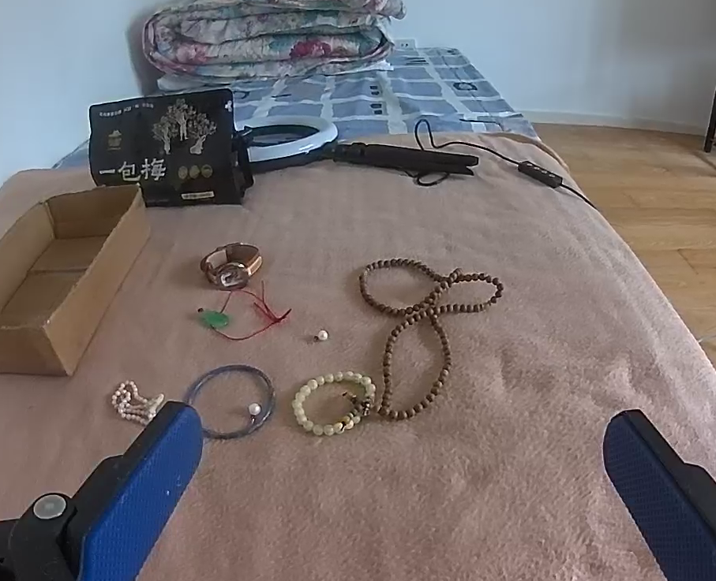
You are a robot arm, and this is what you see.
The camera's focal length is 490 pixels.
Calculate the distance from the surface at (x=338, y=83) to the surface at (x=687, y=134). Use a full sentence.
From the surface at (x=338, y=83) to the surface at (x=687, y=134) it is 1657 millimetres.
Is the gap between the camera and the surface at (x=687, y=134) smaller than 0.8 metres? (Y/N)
N
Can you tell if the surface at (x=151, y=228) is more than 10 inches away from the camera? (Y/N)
Y
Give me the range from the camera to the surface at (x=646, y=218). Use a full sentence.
Looking through the camera, the surface at (x=646, y=218) is about 1182 millimetres away.
